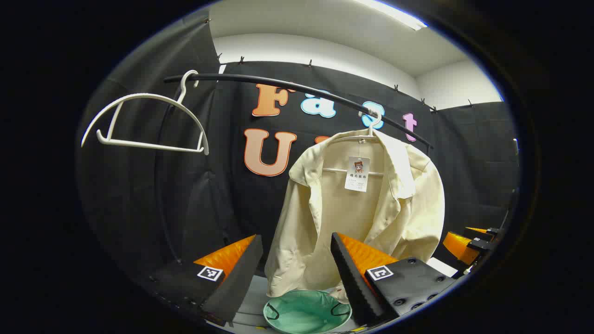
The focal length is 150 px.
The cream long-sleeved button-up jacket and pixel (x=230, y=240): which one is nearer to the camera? cream long-sleeved button-up jacket
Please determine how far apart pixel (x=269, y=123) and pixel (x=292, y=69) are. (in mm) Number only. 566
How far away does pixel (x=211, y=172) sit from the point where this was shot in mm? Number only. 841
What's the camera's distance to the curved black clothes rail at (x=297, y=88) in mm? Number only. 264
